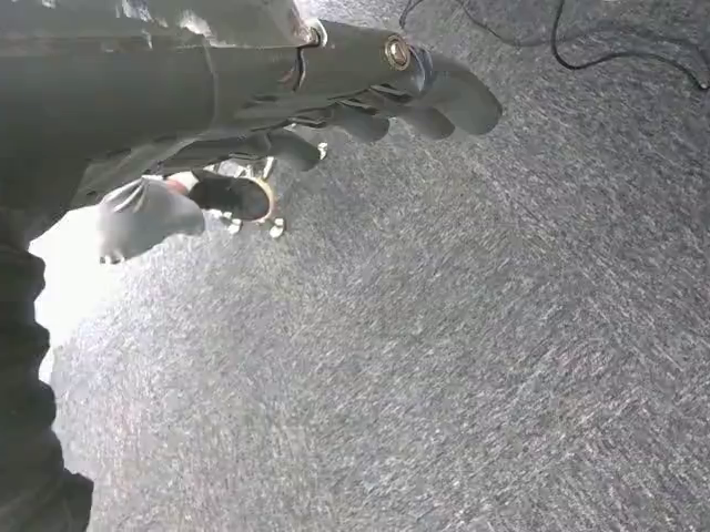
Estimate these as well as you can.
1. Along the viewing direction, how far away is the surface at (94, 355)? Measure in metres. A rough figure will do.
1.60 m
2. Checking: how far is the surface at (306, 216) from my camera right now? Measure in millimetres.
1064 mm
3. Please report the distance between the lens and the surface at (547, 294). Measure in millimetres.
617 mm
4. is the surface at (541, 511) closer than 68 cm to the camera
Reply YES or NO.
YES
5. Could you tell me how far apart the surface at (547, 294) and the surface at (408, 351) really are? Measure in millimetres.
231 mm
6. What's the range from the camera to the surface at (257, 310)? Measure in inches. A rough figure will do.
42 in
